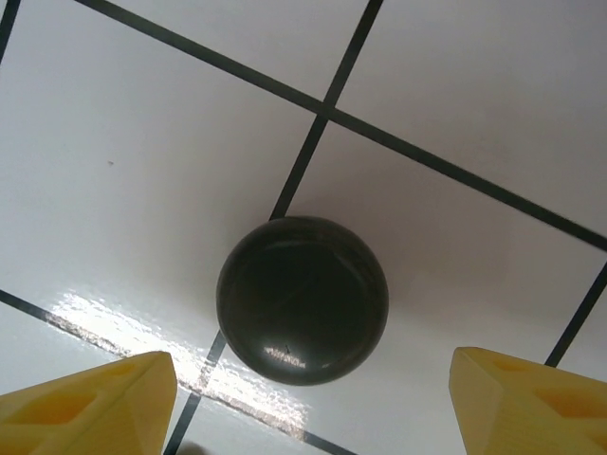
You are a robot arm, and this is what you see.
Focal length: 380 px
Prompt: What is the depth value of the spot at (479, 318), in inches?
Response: 4.7 inches

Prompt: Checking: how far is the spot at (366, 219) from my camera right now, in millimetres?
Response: 116 millimetres

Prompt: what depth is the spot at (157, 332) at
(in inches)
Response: 4.9 inches

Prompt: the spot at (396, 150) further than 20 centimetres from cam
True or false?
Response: False

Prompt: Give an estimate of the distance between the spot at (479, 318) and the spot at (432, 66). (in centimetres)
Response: 7.9 centimetres

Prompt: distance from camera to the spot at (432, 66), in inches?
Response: 4.3 inches

